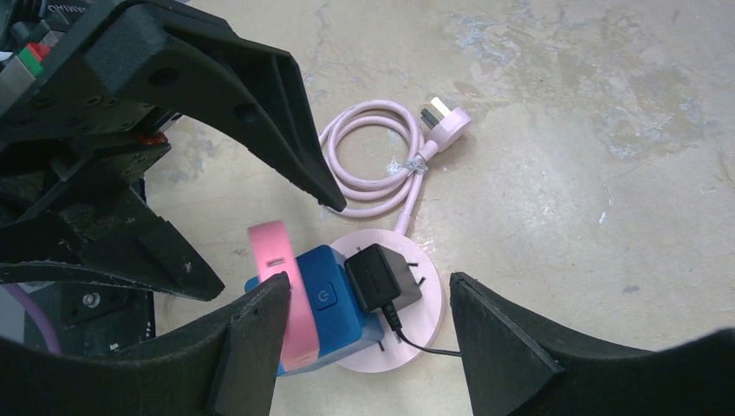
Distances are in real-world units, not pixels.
The vector from the spot at pixel (593, 233) to the spot at pixel (38, 182) has a length of 32.7 cm.
Of the spot at pixel (483, 317) and the spot at pixel (593, 233), the more remote from the camera is the spot at pixel (593, 233).
Of the spot at pixel (154, 84) and the spot at pixel (187, 312), the one sitting further away is the spot at pixel (187, 312).
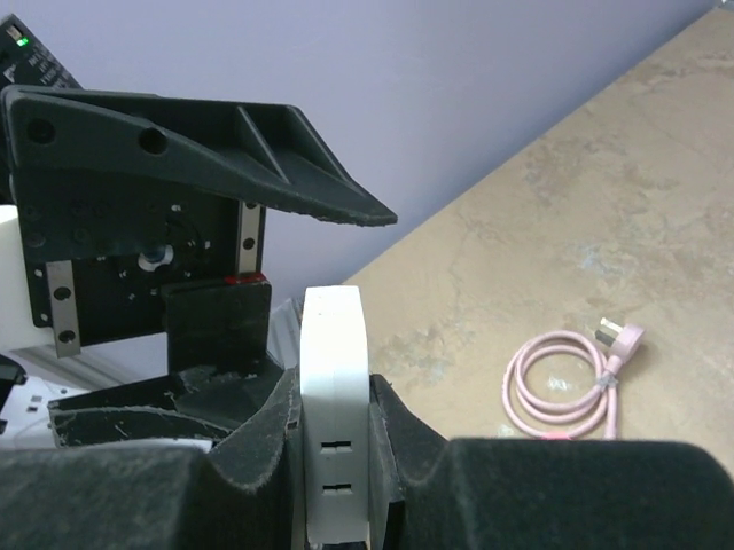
The vector from the spot at pixel (421, 173) to the spot at pixel (332, 298) has a length of 60.7 cm.
Of the spot at pixel (217, 253) and the spot at pixel (535, 464), the more remote from the camera is the spot at pixel (217, 253).
Of the spot at pixel (329, 229) and the spot at pixel (340, 80), the one sitting further away is the spot at pixel (329, 229).
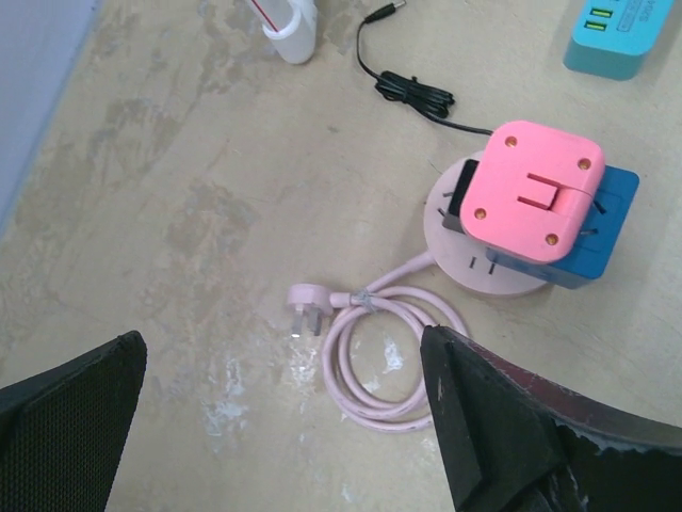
The vector from the spot at pixel (120, 195) to the spot at pixel (292, 46) has a length of 22.5 cm.
Of the spot at pixel (120, 195) and the spot at pixel (433, 258), the more remote from the camera is the spot at pixel (120, 195).
Of the spot at pixel (305, 398) and the spot at pixel (98, 211), the one sitting further away is the spot at pixel (98, 211).
